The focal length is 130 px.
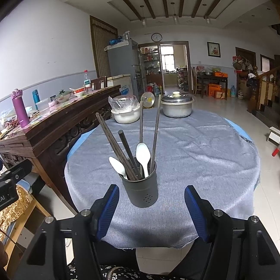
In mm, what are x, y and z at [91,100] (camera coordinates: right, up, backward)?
(-316, 256, -798)

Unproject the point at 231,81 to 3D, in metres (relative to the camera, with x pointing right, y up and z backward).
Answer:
(3.273, 2.268, -3.699)

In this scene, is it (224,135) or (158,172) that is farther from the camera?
(224,135)

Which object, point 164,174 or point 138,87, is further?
point 138,87

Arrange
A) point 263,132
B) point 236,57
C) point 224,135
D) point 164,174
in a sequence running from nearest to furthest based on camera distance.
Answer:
point 164,174
point 224,135
point 263,132
point 236,57

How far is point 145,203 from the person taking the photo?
0.280 meters

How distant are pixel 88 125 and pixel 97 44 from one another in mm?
2709

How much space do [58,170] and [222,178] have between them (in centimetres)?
67.0

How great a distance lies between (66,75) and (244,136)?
2267 millimetres

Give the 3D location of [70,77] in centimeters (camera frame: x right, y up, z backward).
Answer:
(-114.2, 102.7, -176.1)

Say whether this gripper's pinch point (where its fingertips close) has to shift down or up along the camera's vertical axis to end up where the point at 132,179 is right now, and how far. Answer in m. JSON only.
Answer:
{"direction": "down", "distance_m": 0.036}

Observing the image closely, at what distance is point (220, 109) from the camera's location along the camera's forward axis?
8.591ft

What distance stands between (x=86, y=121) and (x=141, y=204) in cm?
64.4

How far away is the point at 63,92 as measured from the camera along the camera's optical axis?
0.905 m

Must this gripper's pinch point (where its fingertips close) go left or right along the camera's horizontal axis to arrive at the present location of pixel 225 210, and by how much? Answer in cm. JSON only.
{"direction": "right", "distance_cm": 18.8}

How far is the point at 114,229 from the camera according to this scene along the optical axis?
0.263 metres

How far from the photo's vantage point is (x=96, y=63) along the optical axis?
96.71 inches

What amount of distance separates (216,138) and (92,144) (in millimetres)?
572

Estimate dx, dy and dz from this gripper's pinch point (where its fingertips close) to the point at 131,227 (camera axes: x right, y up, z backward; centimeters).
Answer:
(-3.3, -14.5, -12.5)

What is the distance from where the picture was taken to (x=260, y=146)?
1250 mm

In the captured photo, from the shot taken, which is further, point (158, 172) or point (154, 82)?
point (154, 82)

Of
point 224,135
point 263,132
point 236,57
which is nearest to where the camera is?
point 224,135

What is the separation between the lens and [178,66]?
4.334 metres

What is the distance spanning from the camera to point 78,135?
0.698 metres

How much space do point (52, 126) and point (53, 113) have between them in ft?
0.245

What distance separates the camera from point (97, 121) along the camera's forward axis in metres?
0.872

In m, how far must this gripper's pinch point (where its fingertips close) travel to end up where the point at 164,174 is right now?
0.266
